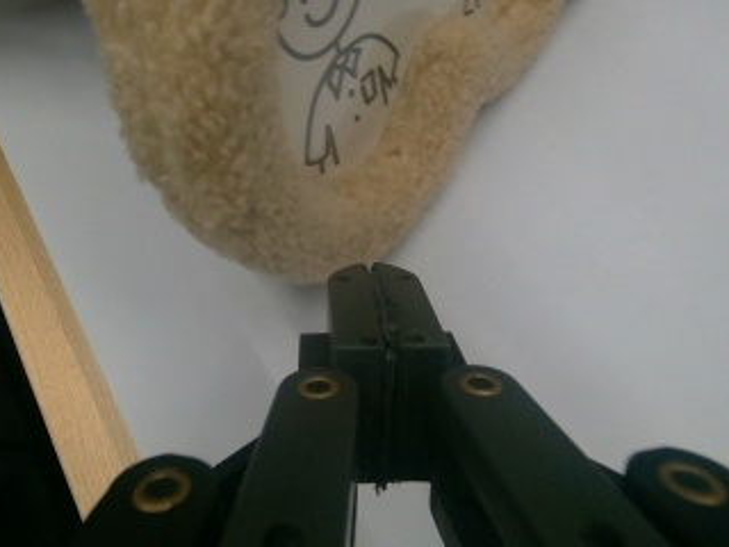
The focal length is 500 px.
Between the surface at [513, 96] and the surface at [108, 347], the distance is 18.2 cm.
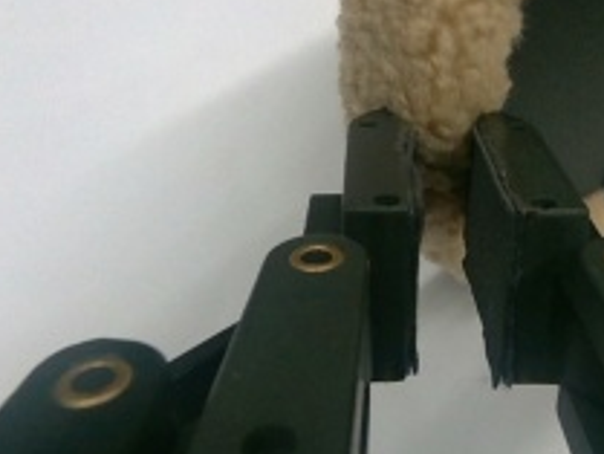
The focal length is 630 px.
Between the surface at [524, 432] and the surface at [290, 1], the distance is 15.5 cm.
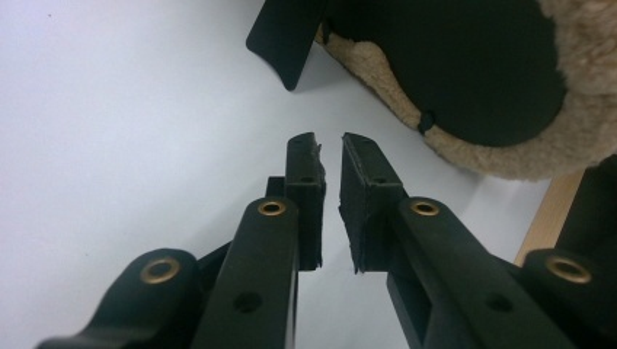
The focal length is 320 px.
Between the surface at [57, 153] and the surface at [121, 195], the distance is 4.0 cm.
